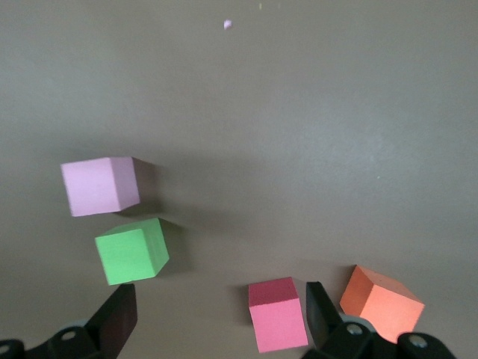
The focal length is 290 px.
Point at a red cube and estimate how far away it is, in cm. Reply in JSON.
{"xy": [276, 313], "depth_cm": 33.6}
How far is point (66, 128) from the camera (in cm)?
38.6
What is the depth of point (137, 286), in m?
0.402
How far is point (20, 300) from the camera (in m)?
0.405
